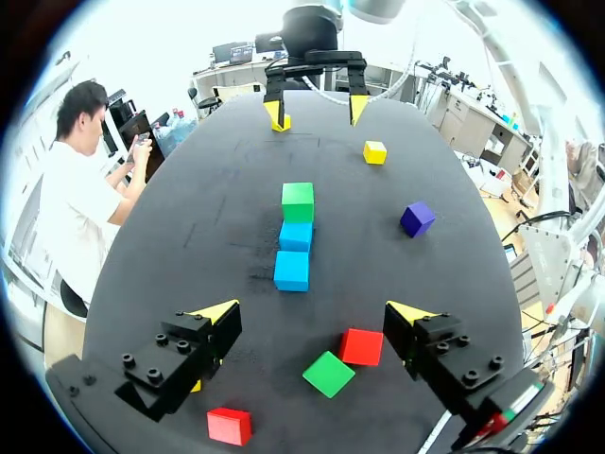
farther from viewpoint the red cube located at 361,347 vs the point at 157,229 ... point at 157,229
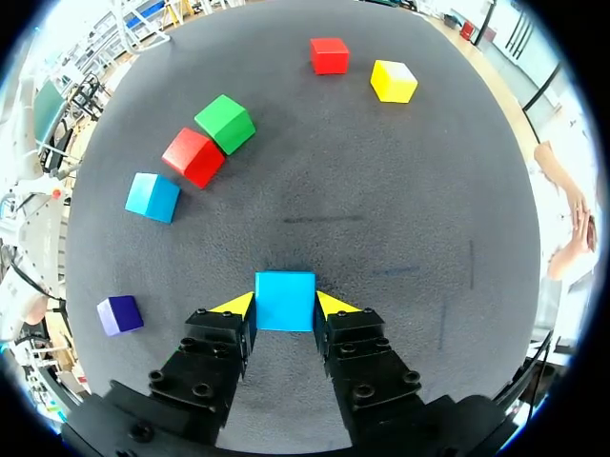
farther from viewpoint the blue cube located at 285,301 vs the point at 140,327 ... point at 140,327
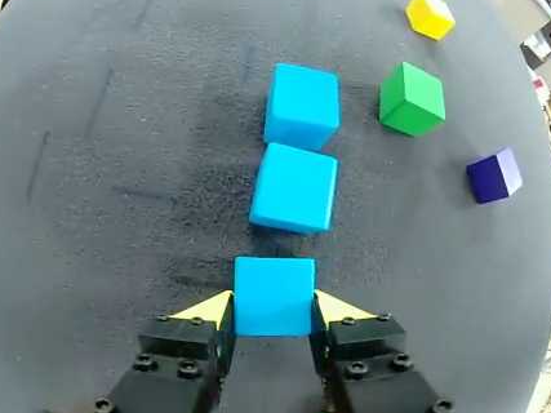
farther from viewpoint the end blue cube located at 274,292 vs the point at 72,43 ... point at 72,43
